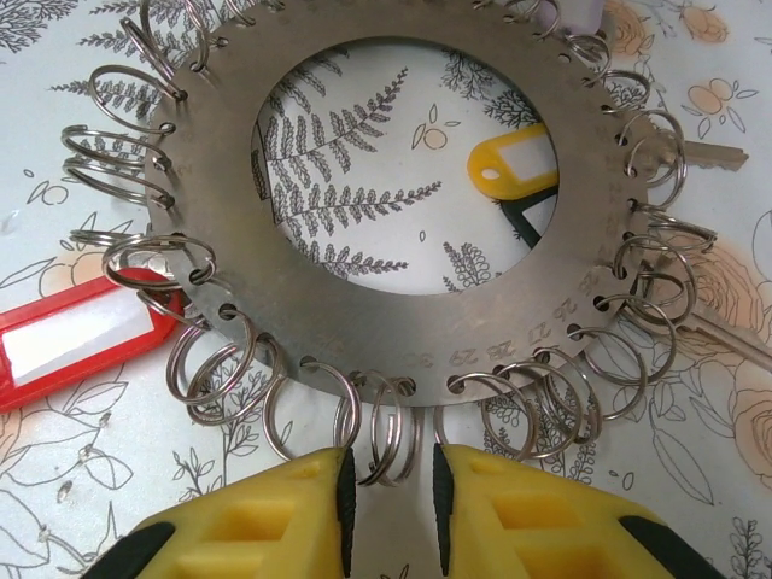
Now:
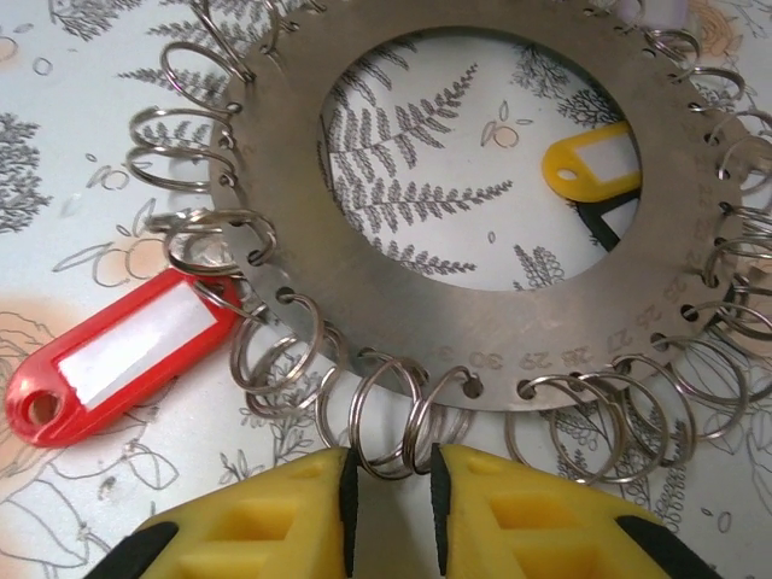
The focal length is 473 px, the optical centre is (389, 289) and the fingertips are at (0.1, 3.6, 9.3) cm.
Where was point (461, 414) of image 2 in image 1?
[397, 410]
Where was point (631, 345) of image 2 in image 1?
[549, 337]
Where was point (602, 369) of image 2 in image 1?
[524, 360]
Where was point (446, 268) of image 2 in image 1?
[380, 267]
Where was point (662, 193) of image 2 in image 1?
[577, 193]
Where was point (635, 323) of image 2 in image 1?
[553, 316]
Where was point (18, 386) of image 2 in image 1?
out of view
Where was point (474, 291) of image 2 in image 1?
[406, 296]
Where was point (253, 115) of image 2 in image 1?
[187, 134]
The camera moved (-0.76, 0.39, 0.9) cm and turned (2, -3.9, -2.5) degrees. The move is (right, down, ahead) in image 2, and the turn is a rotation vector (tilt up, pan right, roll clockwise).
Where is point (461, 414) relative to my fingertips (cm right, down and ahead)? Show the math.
Match in image 1: (397, 410)
Lens distortion: small
Corrected for the turn = (397, 410) rotated by (-2, 3.9, 2.5) degrees = (424, 429)
Parallax in x = 424 - 461 = -37 px
Pixels from centre = 424 - 389 = 35 px
Depth = (focal length * move right - pixels from centre * move ahead) / parallax = (473 * (-0.76) - 35 * 0.9) / (-37) = (-359.48 - 31.5) / (-37) = -390.98 / (-37) = 10.6 cm
Right of the camera = (x - centre x) * depth / focal length = (461 - 389) * 10.6 / 473 = 1.6 cm
Down from the camera = (y - centre y) * depth / focal length = (414 - 289) * 10.6 / 473 = 2.8 cm
Offset = (right, down, depth) - fingertips = (1.6, 2.8, 10.6) - (0.1, 3.6, 9.3) = (1.5, -0.8, 1.3) cm
Between the fingers? maybe
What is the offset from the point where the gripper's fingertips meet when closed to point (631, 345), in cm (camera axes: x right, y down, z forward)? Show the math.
Match in image 1: (549, 337)
Lens distortion: small
Corrected for the turn = (549, 337) rotated by (-2, 3.9, 2.5) degrees = (584, 363)
Parallax in x = 584 - 631 = -47 px
Pixels from centre = 584 - 389 = 195 px
Depth = (focal length * move right - pixels from centre * move ahead) / parallax = (473 * (-0.76) - 195 * 0.9) / (-47) = (-359.48 - 175.5) / (-47) = -534.98 / (-47) = 11.4 cm
Right of the camera = (x - centre x) * depth / focal length = (631 - 389) * 11.4 / 473 = 5.8 cm
Down from the camera = (y - centre y) * depth / focal length = (345 - 289) * 11.4 / 473 = 1.3 cm
Offset = (right, down, depth) - fingertips = (5.8, 1.3, 11.4) - (0.1, 3.6, 9.3) = (5.7, -2.3, 2.1) cm
Between the fingers? no
